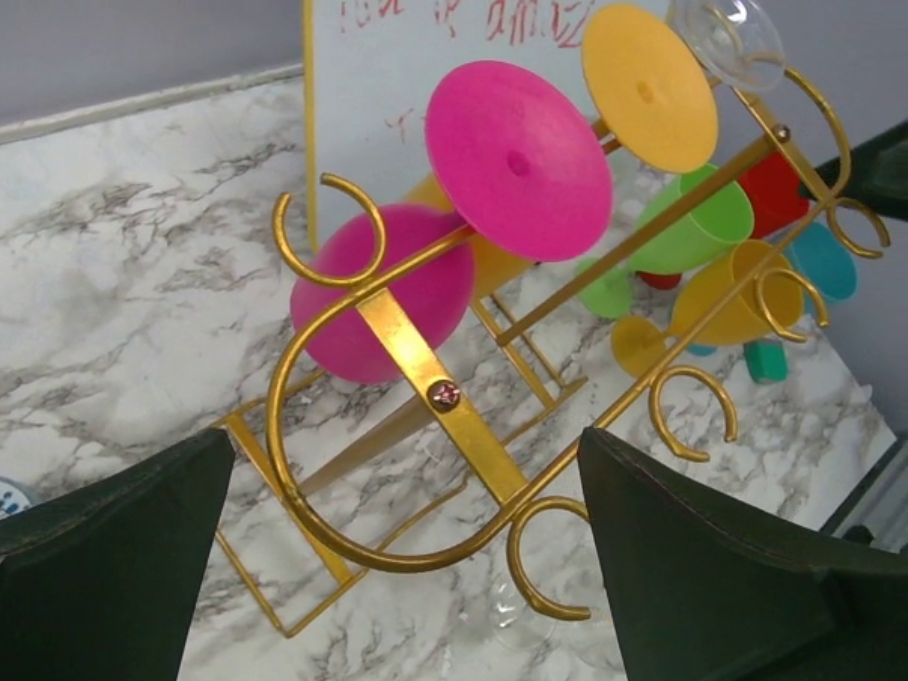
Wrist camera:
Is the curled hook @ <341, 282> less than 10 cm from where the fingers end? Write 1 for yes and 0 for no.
1
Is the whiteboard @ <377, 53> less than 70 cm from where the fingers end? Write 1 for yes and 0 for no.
1
